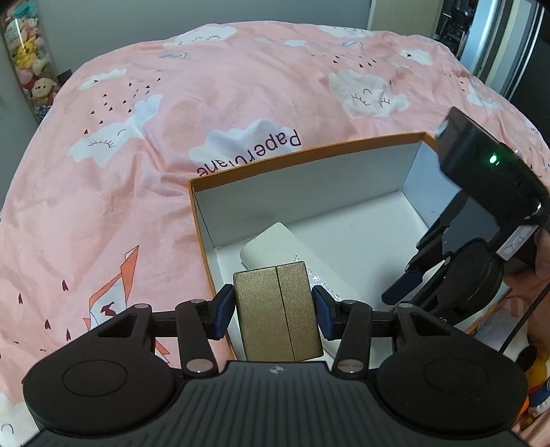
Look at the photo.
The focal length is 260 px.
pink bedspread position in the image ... (172, 120)
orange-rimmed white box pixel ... (309, 155)
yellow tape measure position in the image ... No yellow tape measure in this image
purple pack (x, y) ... No purple pack visible
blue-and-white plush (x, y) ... Not in the image
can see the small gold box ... Yes
